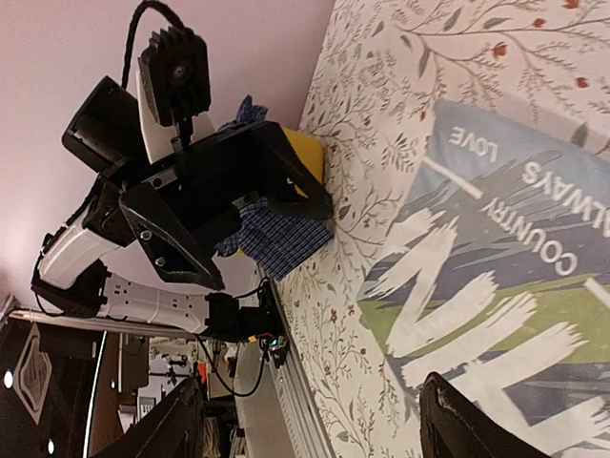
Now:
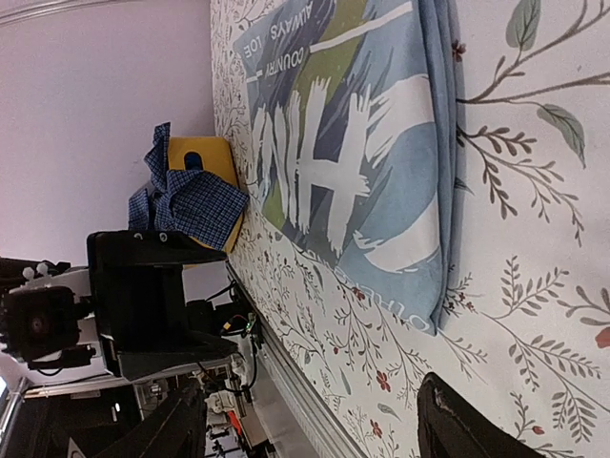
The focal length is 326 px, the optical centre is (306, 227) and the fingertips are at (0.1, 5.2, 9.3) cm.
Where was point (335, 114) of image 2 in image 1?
[565, 384]
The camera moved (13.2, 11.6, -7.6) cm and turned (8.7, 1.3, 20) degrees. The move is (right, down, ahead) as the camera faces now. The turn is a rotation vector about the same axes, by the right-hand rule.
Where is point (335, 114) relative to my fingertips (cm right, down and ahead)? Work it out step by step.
Match in image 1: (565, 384)
Lens distortion: too large to triangulate
Estimated depth ≈ 18.6 cm
Right of the camera ≈ 1.8 cm
Down from the camera ≈ -6.8 cm
From the fingertips = (right, down, depth) − fingertips = (1.8, -6.8, 18.6) − (0.1, 5.2, 9.3) = (1.7, -12.0, 9.3) cm
Would the fingertips close on that exact spot? no
